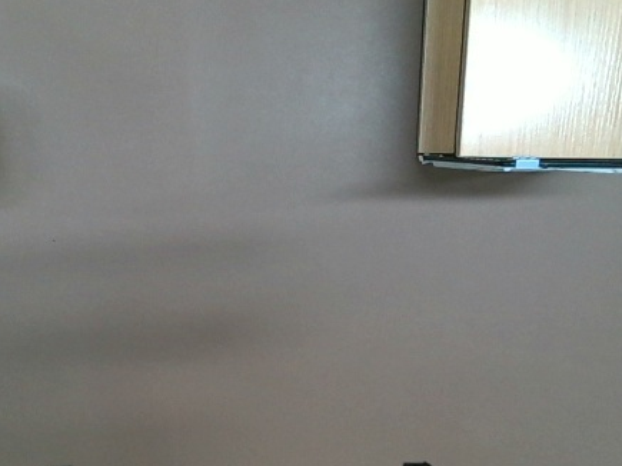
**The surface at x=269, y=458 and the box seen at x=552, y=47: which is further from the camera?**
the surface at x=269, y=458

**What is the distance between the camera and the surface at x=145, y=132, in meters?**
0.605 m

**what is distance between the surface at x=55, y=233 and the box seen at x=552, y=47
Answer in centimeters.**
53.4 cm

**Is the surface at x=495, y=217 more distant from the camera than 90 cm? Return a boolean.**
false

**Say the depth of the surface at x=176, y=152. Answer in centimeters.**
61.0 cm

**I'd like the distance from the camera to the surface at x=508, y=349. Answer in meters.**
0.664 m

